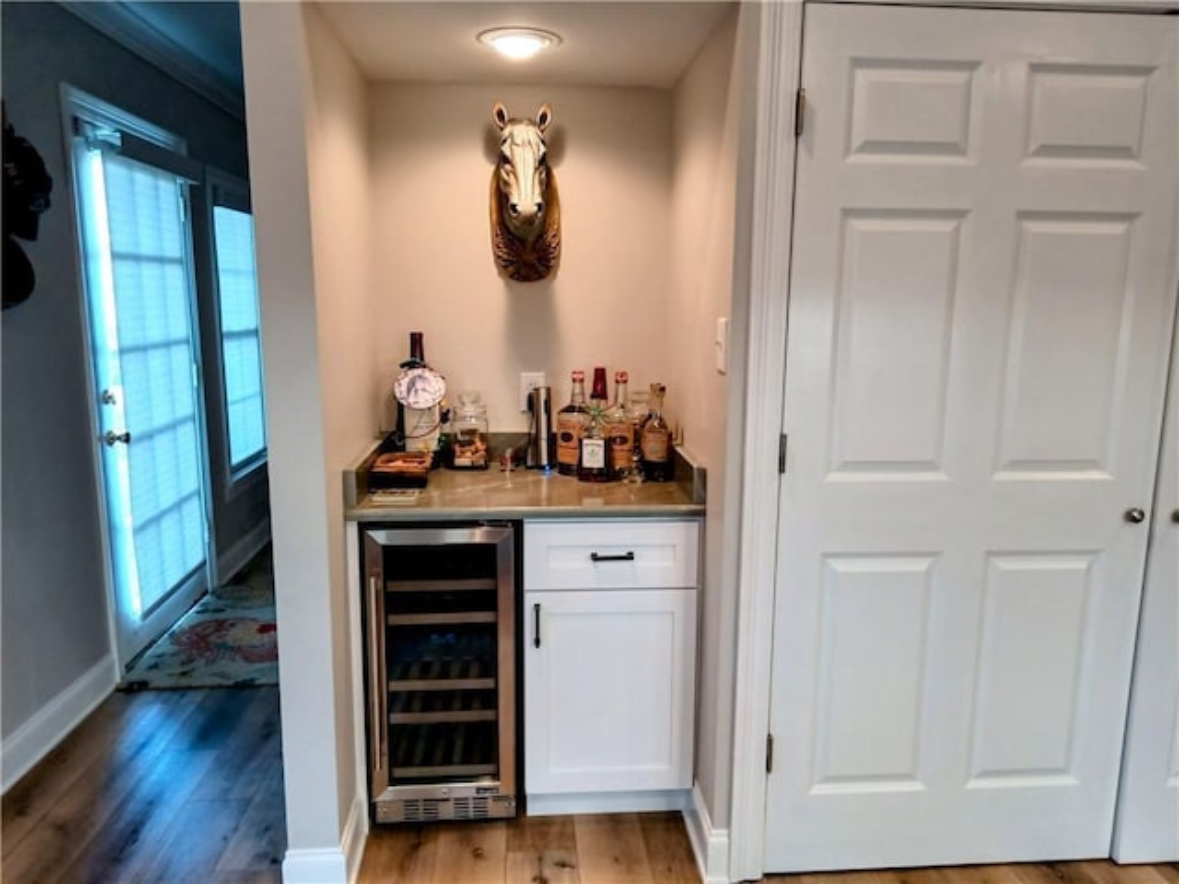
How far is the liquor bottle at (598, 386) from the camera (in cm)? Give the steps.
Edge pixels: (599, 366), (599, 410)
Real span ≈ 13.5 cm
Span in pixels = 410 − 366 = 44 px
Focal length ≈ 840 px
Distance from the camera = focal length × real span / span in pixels = 840 × 13.5 / 44 = 257.7 cm
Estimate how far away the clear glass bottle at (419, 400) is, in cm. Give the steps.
Edge pixels: (422, 332), (407, 451)
Real span ≈ 35.6 cm
Span in pixels = √((422 − 407)² + (451 − 332)²) = 120 px
Distance from the camera = focal length × real span / span in pixels = 840 × 35.6 / 120 = 249.2 cm
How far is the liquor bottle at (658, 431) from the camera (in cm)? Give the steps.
Edge pixels: (652, 383), (658, 481)
Real span ≈ 28.2 cm
Span in pixels = √((658 − 652)² + (481 − 383)²) = 98 px
Distance from the camera = focal length × real span / span in pixels = 840 × 28.2 / 98 = 241.7 cm
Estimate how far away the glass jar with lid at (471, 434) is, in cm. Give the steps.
Edge pixels: (469, 391), (469, 469)
Real span ≈ 23.7 cm
Span in pixels = 469 − 391 = 78 px
Distance from the camera = focal length × real span / span in pixels = 840 × 23.7 / 78 = 255.2 cm
